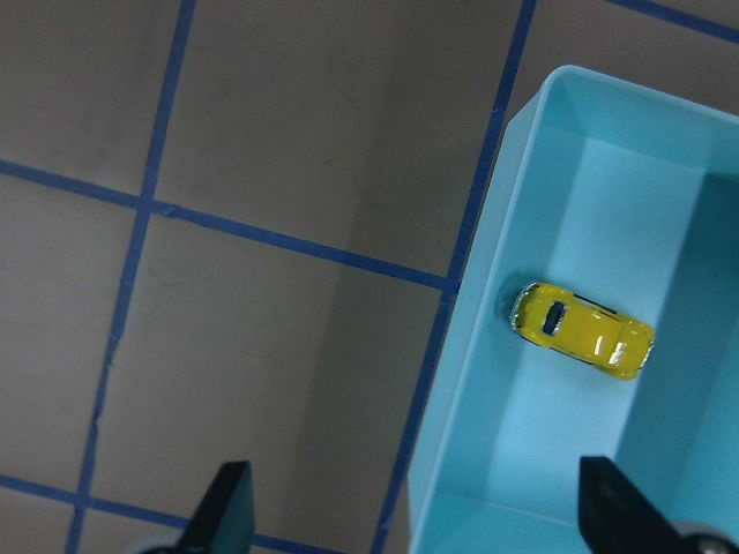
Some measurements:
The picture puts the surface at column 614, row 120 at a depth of 35.7 cm.
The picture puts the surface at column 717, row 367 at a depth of 42.3 cm.
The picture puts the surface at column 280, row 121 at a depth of 39.3 cm.
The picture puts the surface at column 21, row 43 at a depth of 38.1 cm.
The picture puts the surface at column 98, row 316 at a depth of 40.9 cm.
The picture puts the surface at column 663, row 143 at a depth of 37.1 cm.
